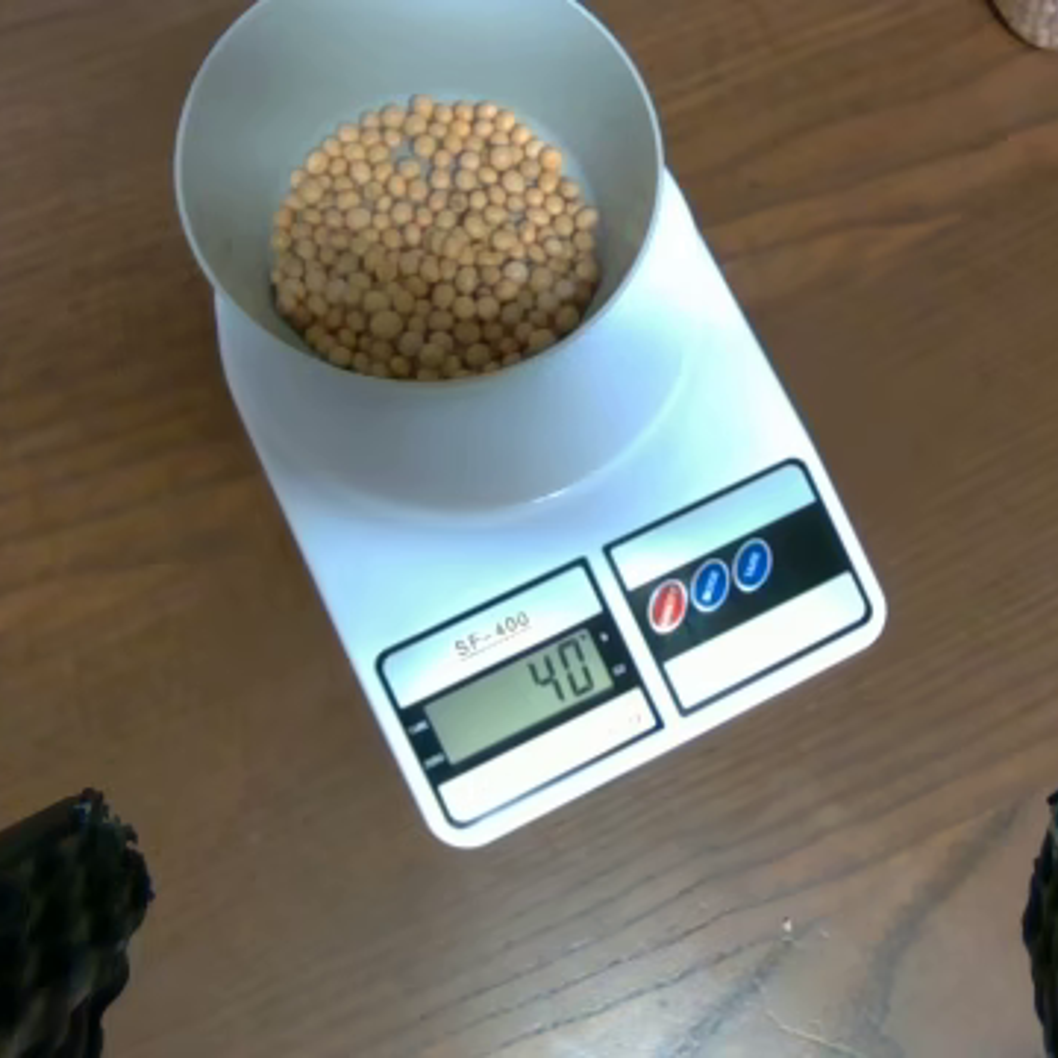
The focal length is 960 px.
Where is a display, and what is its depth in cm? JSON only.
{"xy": [556, 677], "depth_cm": 27.9}
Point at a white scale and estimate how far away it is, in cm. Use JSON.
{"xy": [574, 621], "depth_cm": 28.1}
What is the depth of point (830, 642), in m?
0.292
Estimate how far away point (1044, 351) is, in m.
0.332
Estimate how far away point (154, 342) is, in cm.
30.7
